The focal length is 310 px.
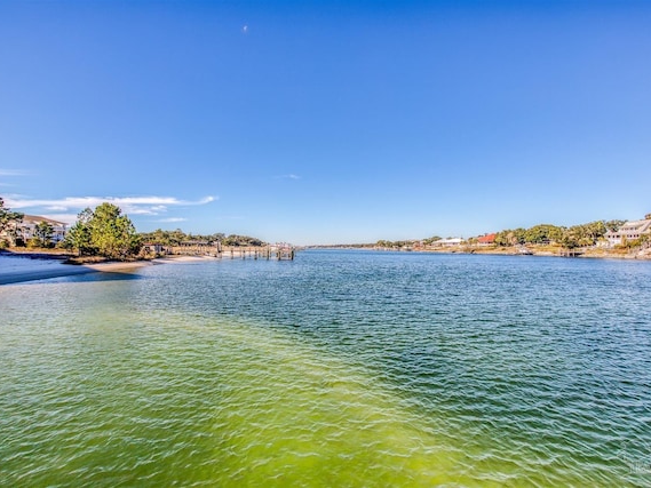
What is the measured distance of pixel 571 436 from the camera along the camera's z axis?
26.7ft

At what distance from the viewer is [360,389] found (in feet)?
35.6

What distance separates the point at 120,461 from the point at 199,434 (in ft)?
5.58

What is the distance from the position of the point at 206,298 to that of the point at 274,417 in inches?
878

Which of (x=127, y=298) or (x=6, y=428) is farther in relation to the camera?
(x=127, y=298)

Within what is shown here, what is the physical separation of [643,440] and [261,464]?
9.90 metres

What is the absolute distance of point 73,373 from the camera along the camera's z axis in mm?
11741

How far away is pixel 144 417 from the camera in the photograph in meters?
8.86

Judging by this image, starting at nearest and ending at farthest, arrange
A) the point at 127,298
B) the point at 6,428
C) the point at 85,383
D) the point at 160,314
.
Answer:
1. the point at 6,428
2. the point at 85,383
3. the point at 160,314
4. the point at 127,298

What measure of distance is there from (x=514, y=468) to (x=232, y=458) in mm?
6444

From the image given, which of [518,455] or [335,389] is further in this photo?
[335,389]

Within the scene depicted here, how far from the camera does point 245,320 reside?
2078cm

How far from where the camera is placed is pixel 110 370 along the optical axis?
12036 mm

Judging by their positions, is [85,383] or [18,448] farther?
[85,383]

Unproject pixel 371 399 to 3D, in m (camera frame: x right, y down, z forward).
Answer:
(1.52, 5.14, 10.10)

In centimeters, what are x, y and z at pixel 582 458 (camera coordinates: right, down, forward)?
(619, 518, 727)

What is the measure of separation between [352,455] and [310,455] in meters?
1.00

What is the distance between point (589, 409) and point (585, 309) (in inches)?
829

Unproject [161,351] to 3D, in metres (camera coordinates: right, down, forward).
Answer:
(-7.45, 4.95, 14.25)

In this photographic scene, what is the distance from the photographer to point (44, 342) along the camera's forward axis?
15137 mm

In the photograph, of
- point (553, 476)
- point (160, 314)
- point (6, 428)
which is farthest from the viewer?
point (160, 314)

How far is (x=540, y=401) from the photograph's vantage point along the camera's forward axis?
10.0m

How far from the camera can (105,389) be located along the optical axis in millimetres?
10548
